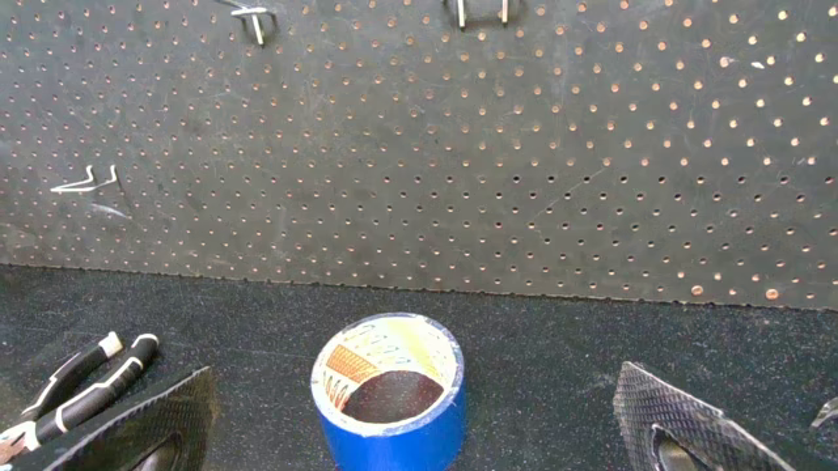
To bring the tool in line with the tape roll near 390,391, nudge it left.
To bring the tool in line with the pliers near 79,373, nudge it left.
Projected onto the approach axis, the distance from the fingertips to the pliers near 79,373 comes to 16.3 centimeters.
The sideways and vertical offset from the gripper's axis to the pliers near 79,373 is 26.6 centimeters left and 17.5 centimeters down.
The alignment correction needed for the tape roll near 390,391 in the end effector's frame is 2.1 centimeters left and 15.9 centimeters down.
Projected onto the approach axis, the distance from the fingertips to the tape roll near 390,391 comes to 13.7 centimeters.
